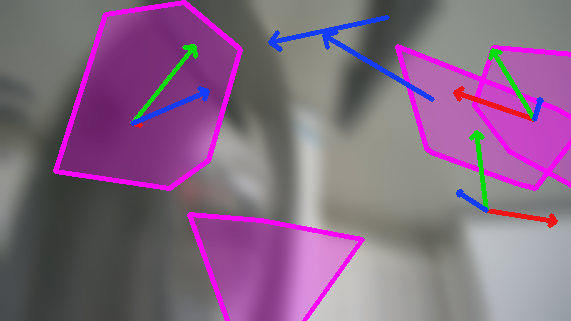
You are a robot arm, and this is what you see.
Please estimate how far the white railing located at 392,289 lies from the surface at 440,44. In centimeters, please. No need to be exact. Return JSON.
{"estimate_cm": 134}
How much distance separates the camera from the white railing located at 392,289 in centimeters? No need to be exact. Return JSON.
{"estimate_cm": 125}
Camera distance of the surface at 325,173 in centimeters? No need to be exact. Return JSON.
{"estimate_cm": 102}
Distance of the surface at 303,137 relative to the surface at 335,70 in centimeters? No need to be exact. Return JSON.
{"estimate_cm": 20}
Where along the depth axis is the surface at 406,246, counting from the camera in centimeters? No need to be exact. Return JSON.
{"estimate_cm": 145}
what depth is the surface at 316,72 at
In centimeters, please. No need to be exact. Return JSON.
{"estimate_cm": 61}
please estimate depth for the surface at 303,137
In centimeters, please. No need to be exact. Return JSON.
{"estimate_cm": 64}
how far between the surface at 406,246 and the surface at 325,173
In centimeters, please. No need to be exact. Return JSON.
{"estimate_cm": 93}
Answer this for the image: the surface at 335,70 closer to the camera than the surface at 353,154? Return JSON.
{"estimate": true}
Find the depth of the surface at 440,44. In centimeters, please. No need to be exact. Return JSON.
{"estimate_cm": 48}
